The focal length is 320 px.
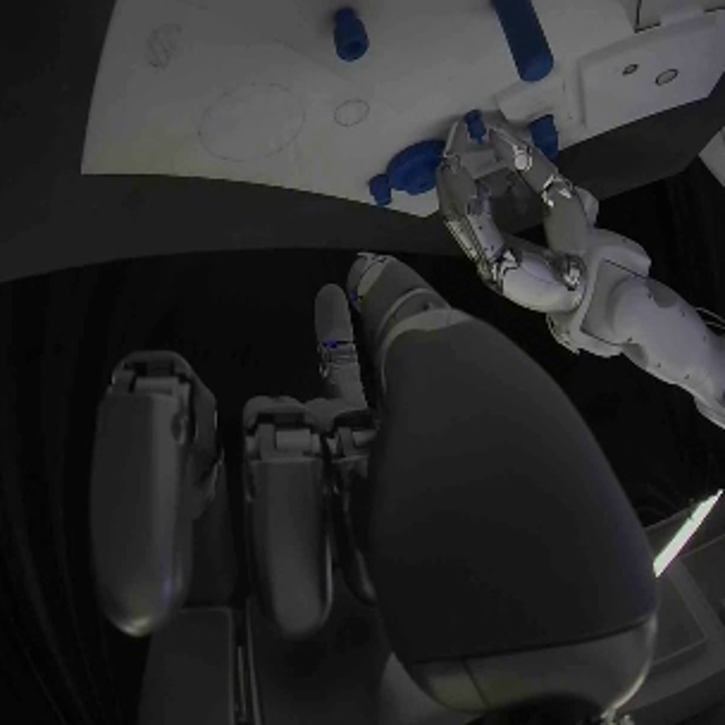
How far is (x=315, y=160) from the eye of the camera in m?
0.221

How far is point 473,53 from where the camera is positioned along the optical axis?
0.129 metres

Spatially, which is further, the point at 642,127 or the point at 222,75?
the point at 642,127

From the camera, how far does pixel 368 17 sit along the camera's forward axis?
0.102 m

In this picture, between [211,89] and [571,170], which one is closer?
[211,89]

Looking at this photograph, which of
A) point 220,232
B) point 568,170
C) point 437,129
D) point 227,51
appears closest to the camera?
point 227,51

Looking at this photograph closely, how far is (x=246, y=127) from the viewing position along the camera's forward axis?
0.162 m

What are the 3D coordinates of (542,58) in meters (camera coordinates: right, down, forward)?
(0.066, -0.096, 0.091)

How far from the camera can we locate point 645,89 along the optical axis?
0.164m

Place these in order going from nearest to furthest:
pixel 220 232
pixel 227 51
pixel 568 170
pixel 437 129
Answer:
pixel 227 51 → pixel 437 129 → pixel 220 232 → pixel 568 170

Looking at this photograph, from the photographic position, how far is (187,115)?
0.441 feet

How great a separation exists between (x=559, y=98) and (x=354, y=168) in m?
0.172

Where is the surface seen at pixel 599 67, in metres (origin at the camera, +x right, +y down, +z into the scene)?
(0.158, -0.168, 0.147)

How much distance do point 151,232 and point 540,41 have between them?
270 millimetres

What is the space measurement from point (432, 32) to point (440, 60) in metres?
0.020

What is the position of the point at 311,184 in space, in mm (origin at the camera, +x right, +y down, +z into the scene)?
(-45, -117, 252)

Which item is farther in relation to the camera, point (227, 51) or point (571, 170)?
point (571, 170)

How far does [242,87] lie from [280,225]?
18.0cm

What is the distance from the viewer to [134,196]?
17.1 centimetres

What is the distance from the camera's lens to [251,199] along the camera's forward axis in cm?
24.1

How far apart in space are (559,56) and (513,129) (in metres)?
0.075

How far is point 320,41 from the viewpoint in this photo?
0.109 m

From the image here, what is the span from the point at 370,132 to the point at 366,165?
42 millimetres
